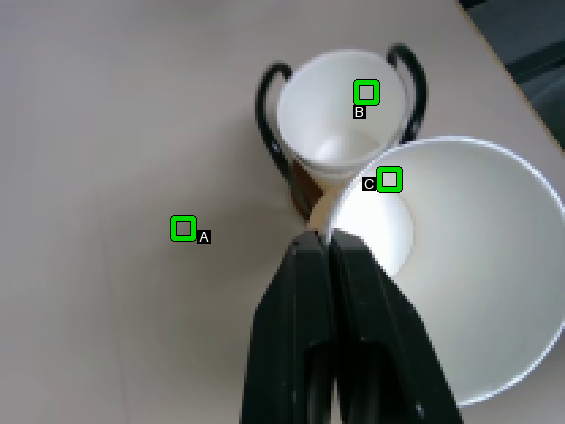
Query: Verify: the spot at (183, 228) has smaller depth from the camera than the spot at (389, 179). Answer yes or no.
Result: no
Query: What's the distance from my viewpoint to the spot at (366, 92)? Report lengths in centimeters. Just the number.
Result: 22.2
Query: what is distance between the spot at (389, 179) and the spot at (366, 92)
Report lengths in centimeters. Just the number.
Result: 9.1
